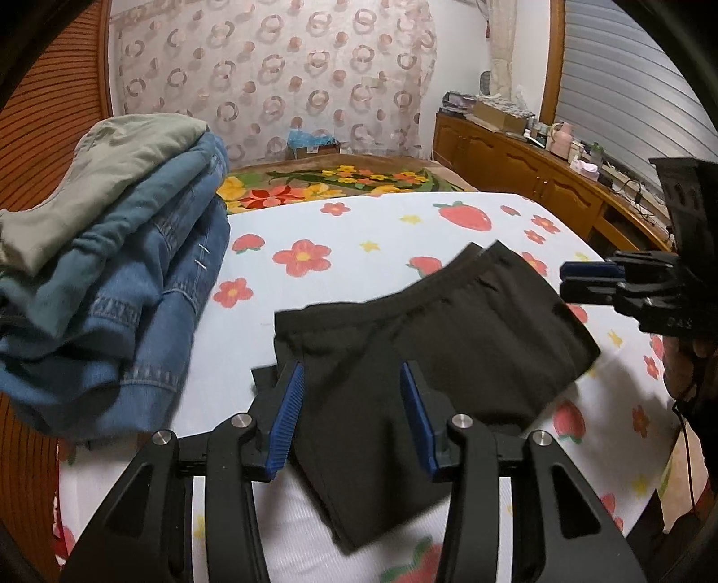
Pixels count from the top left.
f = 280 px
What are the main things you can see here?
Folded clothes, dark garment, printed sheet, curtain, wooden cabinet, grippers

At what distance from the camera does the strawberry sheet at (x=382, y=224) appear, in cm? No need to be exact.
Approx. 29 centimetres.

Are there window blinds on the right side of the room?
Yes, there are.

How far back from the point at (x=358, y=375) is the point at (x=353, y=210) along the optical axis, in cm? No need to be exact.
Approx. 16 centimetres.

Of the point at (x=561, y=404) and the point at (x=444, y=471), which one is farther from the camera?
The point at (x=561, y=404).

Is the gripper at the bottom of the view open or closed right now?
The gripper is open.

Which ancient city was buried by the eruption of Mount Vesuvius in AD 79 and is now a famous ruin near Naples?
Pompeii

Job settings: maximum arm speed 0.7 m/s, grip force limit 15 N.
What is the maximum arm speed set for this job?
0.7 m/s

